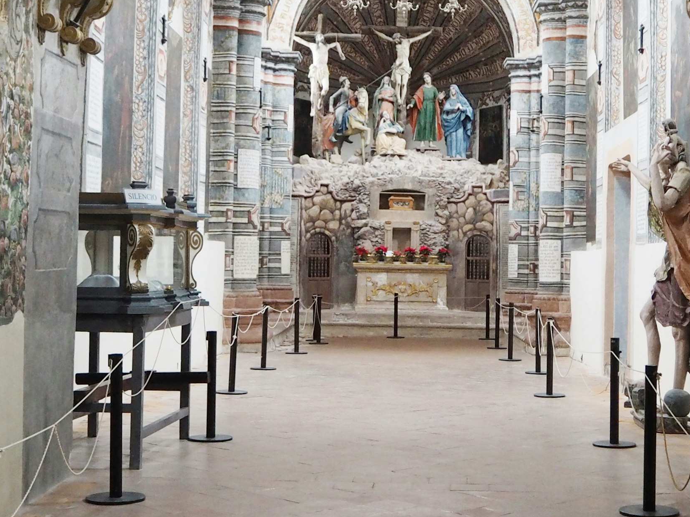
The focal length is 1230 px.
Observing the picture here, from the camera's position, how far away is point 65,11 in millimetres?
8106

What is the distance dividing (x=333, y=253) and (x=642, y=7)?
16251 millimetres

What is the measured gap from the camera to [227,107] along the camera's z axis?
73.9 ft

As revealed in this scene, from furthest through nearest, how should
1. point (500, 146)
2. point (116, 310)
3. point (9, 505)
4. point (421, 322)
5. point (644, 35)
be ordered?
point (500, 146) > point (421, 322) > point (644, 35) > point (116, 310) > point (9, 505)

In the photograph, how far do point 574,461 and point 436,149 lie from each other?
76.6 ft

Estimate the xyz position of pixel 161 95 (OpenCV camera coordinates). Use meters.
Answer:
(-2.35, -2.11, 16.13)

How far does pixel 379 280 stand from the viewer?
27.3 metres

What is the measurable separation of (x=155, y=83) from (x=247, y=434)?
236 inches

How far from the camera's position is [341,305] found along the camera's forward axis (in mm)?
29026

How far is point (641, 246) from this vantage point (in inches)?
542

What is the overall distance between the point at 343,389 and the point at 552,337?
8.32 feet

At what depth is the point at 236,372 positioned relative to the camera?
50.8 ft

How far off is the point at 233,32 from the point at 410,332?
6512 millimetres

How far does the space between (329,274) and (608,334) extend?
14.4m

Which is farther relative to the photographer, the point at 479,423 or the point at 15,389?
the point at 479,423

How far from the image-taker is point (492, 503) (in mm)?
7879

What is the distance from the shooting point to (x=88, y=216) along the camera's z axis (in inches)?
376

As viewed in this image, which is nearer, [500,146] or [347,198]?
[347,198]

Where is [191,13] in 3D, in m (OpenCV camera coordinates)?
(-2.29, -3.70, 18.70)

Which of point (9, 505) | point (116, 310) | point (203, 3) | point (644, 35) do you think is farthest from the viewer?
point (203, 3)

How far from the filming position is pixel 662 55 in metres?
12.8

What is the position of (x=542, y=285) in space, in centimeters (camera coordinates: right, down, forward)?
(377, 52, 2324)

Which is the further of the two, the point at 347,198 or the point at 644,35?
the point at 347,198
